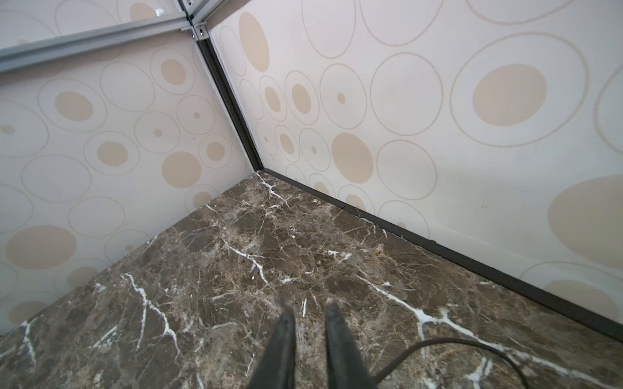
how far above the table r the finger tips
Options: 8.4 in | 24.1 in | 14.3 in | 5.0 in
8.4 in
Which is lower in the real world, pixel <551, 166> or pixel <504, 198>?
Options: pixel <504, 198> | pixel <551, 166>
pixel <504, 198>
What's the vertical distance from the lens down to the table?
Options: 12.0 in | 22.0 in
12.0 in
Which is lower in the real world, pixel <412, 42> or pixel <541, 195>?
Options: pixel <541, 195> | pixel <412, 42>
pixel <541, 195>
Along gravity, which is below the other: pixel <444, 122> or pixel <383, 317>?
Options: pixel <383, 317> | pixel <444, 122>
pixel <383, 317>
